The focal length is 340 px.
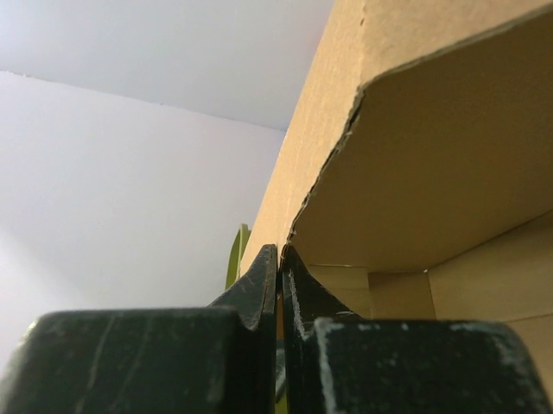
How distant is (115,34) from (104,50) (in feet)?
0.20

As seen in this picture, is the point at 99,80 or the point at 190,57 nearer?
the point at 190,57

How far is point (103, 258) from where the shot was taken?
717 mm

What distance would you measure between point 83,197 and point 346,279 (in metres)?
0.69

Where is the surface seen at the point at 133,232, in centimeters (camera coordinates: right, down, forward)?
(-33.0, 4.4, 74.4)

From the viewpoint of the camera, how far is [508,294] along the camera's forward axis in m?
0.24

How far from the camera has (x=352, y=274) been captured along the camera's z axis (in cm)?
25.5

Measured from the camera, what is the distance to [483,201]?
0.578 ft

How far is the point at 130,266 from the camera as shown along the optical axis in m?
0.73

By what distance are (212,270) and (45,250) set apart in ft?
1.13

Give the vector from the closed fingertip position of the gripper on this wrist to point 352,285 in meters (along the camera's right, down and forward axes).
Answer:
(0.054, 0.037, 0.105)

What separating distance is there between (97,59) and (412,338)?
2.739ft

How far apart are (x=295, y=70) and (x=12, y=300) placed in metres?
0.72

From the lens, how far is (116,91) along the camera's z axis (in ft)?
2.60

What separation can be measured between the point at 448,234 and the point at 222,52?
1.878 ft

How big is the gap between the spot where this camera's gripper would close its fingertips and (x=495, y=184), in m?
0.11

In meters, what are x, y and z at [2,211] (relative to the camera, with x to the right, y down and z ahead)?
(-0.581, -0.001, 0.694)

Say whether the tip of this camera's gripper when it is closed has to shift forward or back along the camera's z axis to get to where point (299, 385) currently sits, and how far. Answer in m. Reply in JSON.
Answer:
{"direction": "back", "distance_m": 0.089}

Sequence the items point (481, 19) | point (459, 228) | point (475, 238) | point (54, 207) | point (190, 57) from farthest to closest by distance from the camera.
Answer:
point (54, 207) → point (190, 57) → point (475, 238) → point (459, 228) → point (481, 19)

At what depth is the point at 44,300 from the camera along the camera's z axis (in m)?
0.67

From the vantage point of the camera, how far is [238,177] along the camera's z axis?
83.0 cm

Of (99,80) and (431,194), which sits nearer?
(431,194)

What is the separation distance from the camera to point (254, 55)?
0.64 meters

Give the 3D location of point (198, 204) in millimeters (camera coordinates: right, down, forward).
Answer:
(-198, -17, 791)

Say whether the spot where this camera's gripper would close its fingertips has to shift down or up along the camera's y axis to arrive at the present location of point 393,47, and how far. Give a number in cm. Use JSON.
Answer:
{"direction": "up", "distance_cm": 5.6}

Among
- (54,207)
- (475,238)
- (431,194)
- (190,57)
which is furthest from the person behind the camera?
(54,207)

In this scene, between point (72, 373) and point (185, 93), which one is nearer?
point (72, 373)
